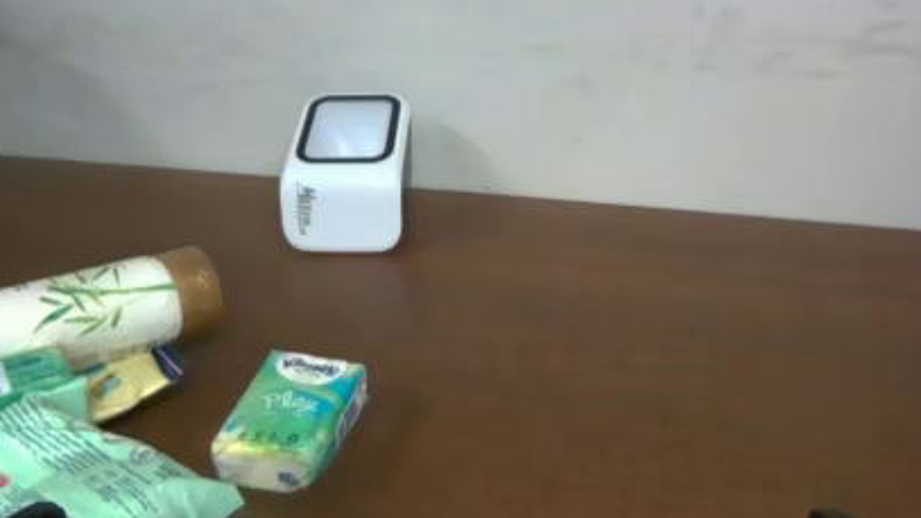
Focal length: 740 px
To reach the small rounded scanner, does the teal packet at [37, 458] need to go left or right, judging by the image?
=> right
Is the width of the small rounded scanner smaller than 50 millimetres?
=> no
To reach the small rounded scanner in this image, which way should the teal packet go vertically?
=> up
